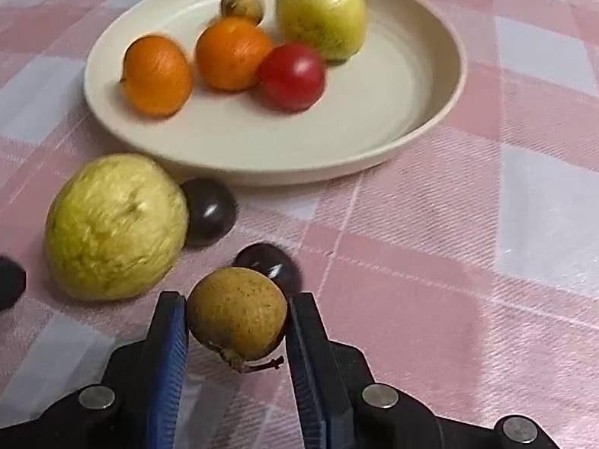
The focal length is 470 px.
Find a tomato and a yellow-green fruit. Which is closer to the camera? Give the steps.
Tomato: pixel (290, 72), depth ~ 20.5 cm
Yellow-green fruit: pixel (117, 220), depth ~ 13.8 cm
Depths: 13.8 < 20.5
Answer: yellow-green fruit
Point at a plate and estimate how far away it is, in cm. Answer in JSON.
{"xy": [405, 79], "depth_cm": 22.8}
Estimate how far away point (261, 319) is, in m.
0.108
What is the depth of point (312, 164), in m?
0.167
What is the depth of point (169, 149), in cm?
20.9
